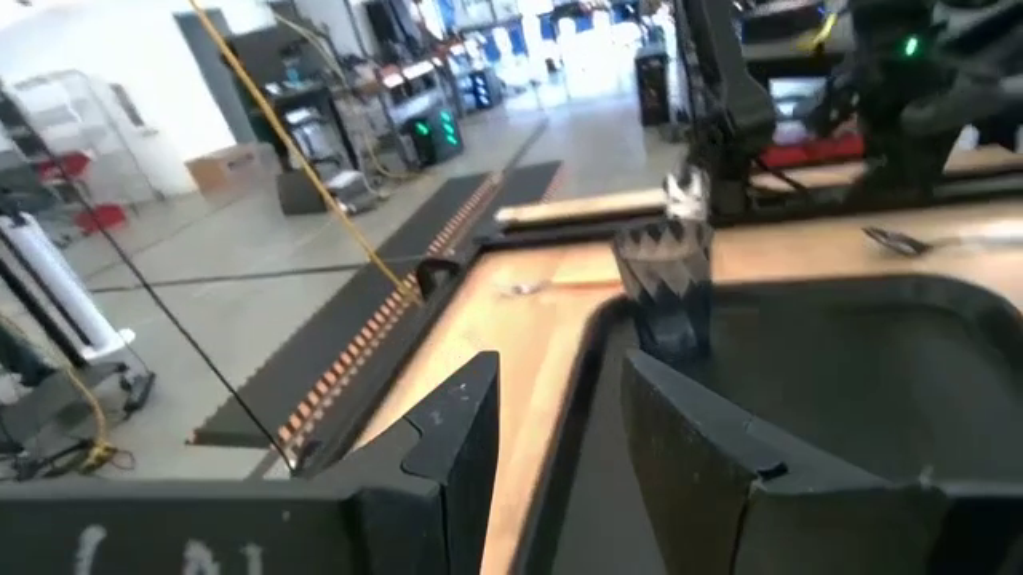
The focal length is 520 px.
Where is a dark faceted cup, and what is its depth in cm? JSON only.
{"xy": [680, 325], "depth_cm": 47.8}
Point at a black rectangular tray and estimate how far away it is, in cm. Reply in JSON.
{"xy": [871, 361], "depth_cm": 42.6}
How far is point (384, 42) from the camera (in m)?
4.914
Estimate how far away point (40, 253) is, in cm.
250.9
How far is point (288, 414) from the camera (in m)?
2.107
